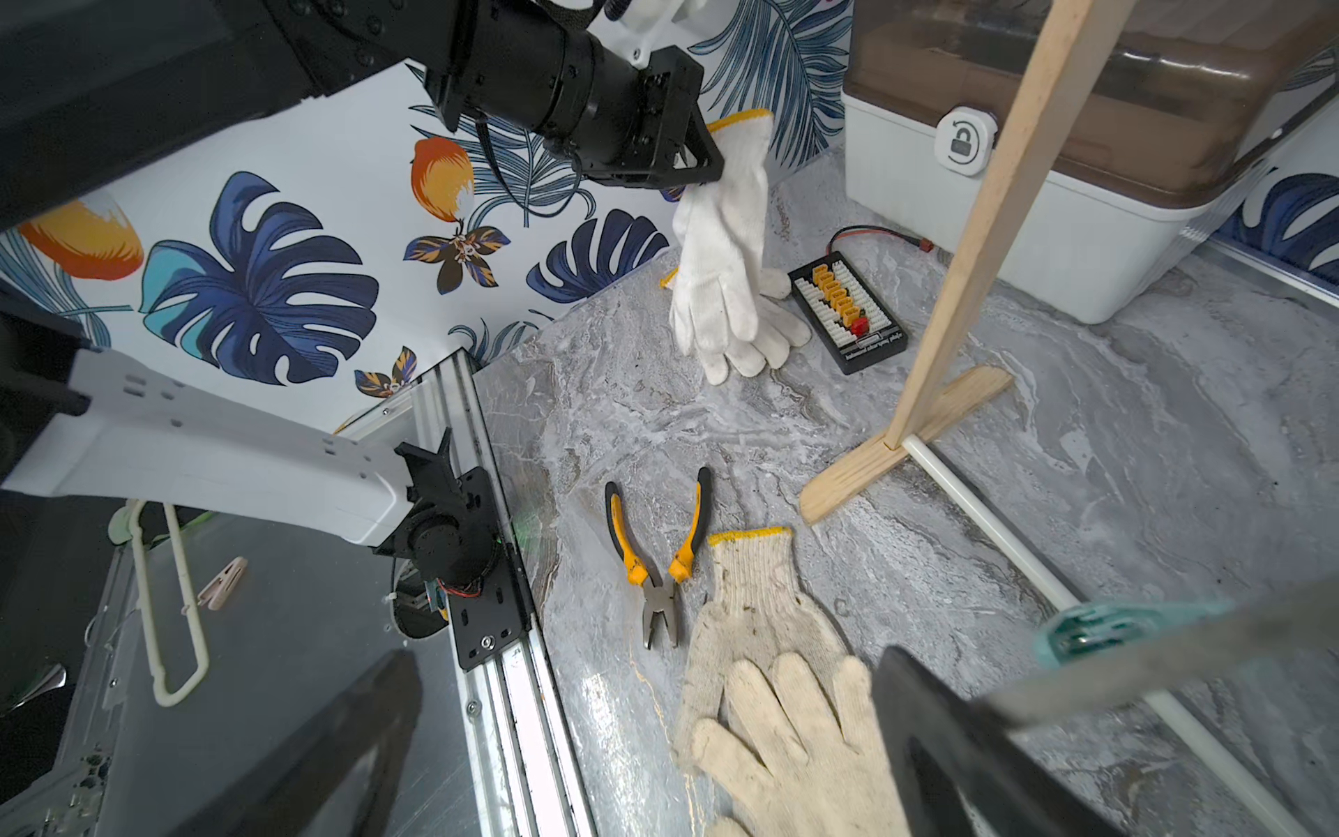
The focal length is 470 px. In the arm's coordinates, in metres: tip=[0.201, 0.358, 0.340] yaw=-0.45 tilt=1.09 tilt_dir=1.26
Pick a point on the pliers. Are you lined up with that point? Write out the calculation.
Pliers: at (657, 594)
Spot straight below the gripper: (761, 736)
Error right in the image ≈ -0.079 m
Error up in the image ≈ 0.099 m
Image right, in the arm's axes = (cos(yaw), sin(yaw)) = (cos(-0.45), sin(-0.45)) = (0.900, -0.435)
Image up, in the arm's axes = (-sin(yaw), cos(yaw)) = (0.435, 0.900)
Move = error right × image right + error up × image up = -0.079 × (0.900, -0.435) + 0.099 × (0.435, 0.900) = (-0.028, 0.123) m
New position = tip + move = (0.201, 0.358) + (-0.028, 0.123) = (0.173, 0.481) m
Distance to move = √((-0.028)² + 0.123²) = 0.126 m
Lined up (within 0.02 m)? 0.126 ≥ 0.02, so no
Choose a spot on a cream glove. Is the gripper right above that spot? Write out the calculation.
Cream glove: at (816, 786)
Spot straight below the gripper: (761, 736)
Error right in the image ≈ 0.033 m
Error up in the image ≈ -0.027 m
Image right, in the arm's axes = (cos(yaw), sin(yaw)) = (cos(-0.45), sin(-0.45)) = (0.900, -0.435)
Image up, in the arm's axes = (-sin(yaw), cos(yaw)) = (0.435, 0.900)
Move = error right × image right + error up × image up = 0.033 × (0.900, -0.435) + (-0.027) × (0.435, 0.900) = (0.018, -0.039) m
New position = tip + move = (0.201, 0.358) + (0.018, -0.039) = (0.219, 0.319) m
Distance to move = √(0.018² + (-0.039)²) = 0.043 m
Lined up (within 0.02 m)? 0.043 ≥ 0.02, so no
